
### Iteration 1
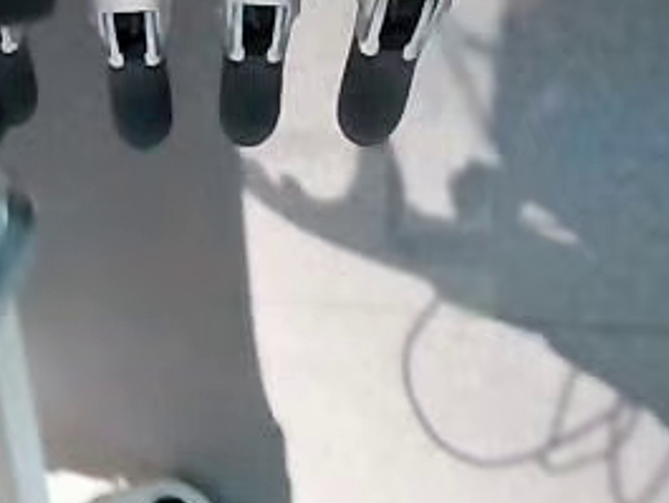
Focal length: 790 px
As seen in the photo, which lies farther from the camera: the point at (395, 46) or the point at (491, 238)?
the point at (491, 238)
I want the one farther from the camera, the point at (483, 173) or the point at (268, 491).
the point at (268, 491)

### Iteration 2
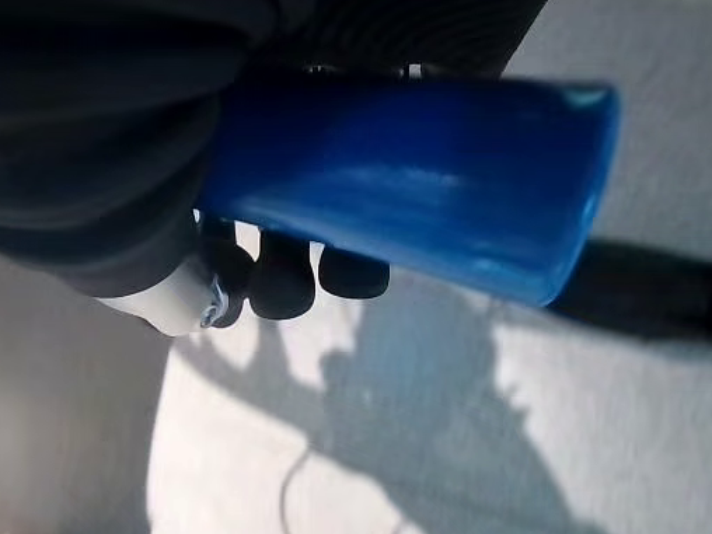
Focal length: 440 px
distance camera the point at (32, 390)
approximately 35.0 cm
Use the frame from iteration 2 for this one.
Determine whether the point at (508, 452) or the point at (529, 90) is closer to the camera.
the point at (529, 90)
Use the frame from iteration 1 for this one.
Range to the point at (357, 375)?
approximately 61.5 cm
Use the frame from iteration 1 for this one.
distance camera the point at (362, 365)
approximately 61.1 cm
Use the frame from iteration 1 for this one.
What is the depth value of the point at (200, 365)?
approximately 65.9 cm
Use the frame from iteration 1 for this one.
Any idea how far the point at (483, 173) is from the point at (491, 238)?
approximately 4.3 cm
